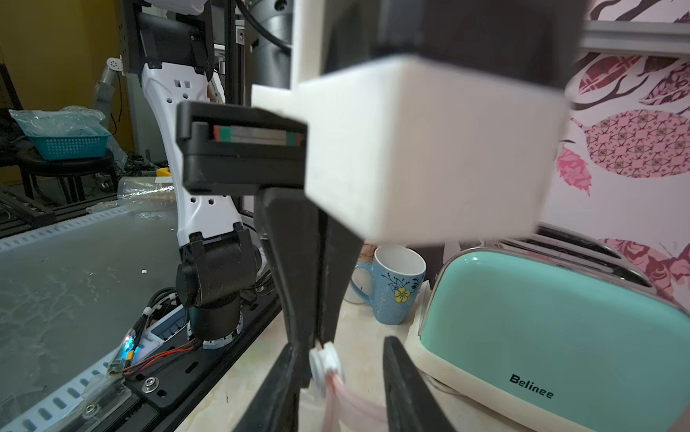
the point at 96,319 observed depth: 361 mm
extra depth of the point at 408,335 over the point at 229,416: 106 mm
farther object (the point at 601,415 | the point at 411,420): the point at 601,415
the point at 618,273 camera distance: 301 mm
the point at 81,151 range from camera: 1148 mm
